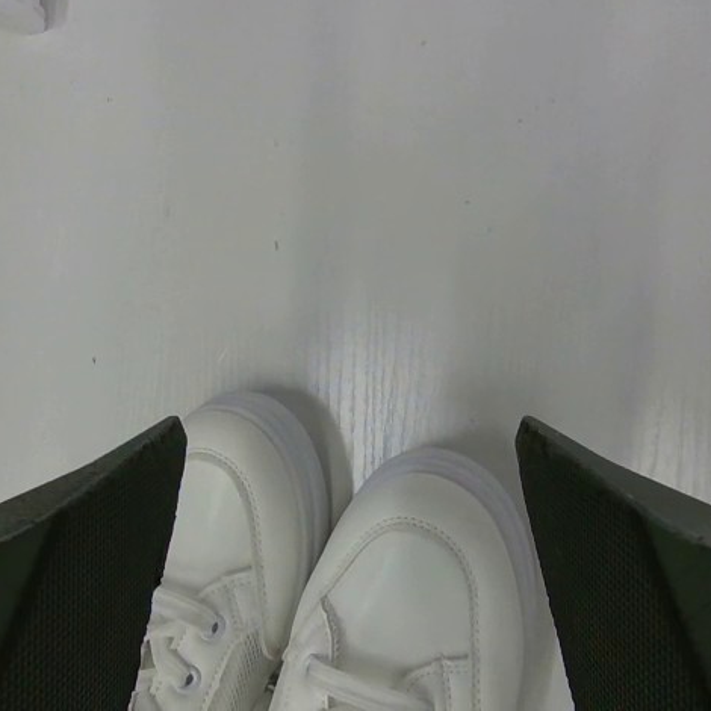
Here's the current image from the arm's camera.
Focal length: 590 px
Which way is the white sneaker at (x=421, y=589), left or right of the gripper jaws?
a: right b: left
a
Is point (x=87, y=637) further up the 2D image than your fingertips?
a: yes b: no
b
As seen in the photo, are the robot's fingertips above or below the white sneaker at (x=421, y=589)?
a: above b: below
a
